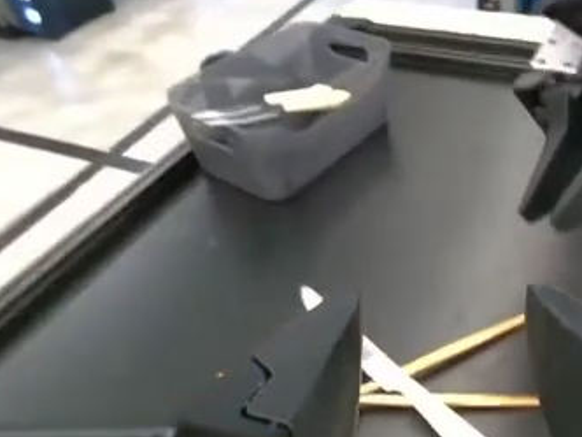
Range to the spot at pixel [535, 341], in centimetres?
about 9.4 cm
i need the depth for the spot at pixel [297, 394]
I need it in centimetres.
about 6.5 cm
How far does the camera sit from the spot at pixel [514, 329], in centimetres?
about 37.2 cm
